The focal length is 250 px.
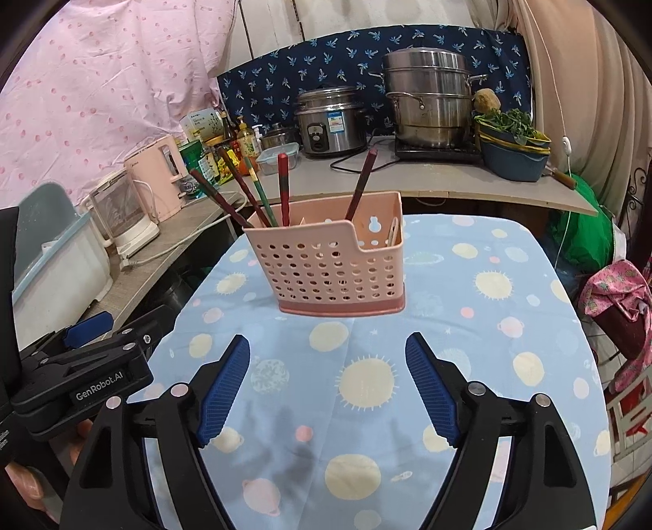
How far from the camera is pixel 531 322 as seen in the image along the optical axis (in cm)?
25.4

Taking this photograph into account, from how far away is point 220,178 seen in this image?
3.012 feet

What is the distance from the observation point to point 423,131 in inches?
24.43

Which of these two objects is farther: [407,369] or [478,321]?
[478,321]

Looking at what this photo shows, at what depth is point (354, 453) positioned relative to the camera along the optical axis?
7.98 inches

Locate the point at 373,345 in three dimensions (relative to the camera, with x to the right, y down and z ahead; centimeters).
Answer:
(5.6, 8.7, 29.7)

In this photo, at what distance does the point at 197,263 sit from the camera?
2.338 ft

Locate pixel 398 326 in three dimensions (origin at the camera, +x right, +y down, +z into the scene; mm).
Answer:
(90, 66, 309)

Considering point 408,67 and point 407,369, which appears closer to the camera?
point 407,369

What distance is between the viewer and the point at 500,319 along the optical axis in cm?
27.5

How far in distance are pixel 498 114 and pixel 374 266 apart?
1.976 feet

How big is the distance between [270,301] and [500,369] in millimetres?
343

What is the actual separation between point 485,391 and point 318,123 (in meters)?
0.875

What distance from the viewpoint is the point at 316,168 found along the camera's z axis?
2.541 ft

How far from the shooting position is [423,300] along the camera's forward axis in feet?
1.091

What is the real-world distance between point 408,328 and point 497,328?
12.2 cm

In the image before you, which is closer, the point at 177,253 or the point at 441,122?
the point at 177,253

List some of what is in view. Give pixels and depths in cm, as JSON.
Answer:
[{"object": "pink perforated utensil holder", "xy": [338, 265], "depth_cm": 29.2}, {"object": "blue planet-print cloth", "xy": [469, 326], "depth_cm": 28.0}]
